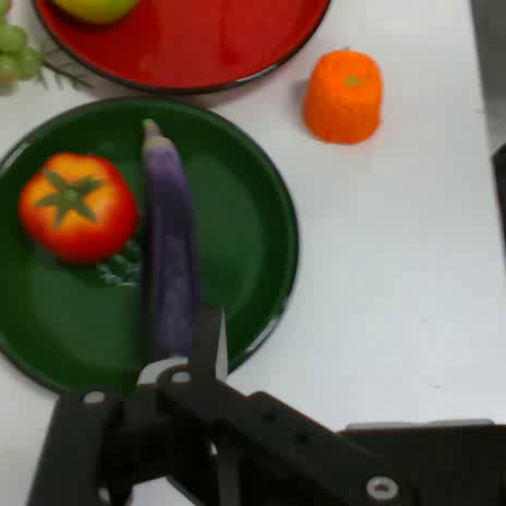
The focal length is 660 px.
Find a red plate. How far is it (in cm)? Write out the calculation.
Pixel: (194, 37)
Edges: (53, 37), (309, 37)
Span in pixels = 309 - 53 = 256 px
Actual span ~ 19.6 cm
Depth = focal length * actual span / span in pixels = 660 * 19.6 / 256 = 50.5 cm
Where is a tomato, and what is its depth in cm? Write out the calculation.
Pixel: (79, 211)
Edges: (40, 170), (121, 246)
Span in pixels = sqrt((121 - 40)**2 + (246 - 170)**2) = 111 px
Actual span ~ 7.1 cm
Depth = focal length * actual span / span in pixels = 660 * 7.1 / 111 = 42.2 cm
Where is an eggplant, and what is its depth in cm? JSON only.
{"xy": [170, 282], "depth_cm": 41.6}
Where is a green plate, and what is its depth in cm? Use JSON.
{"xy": [61, 320], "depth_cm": 44.5}
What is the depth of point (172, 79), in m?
0.525
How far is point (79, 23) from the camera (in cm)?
53.5
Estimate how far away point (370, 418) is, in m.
0.435
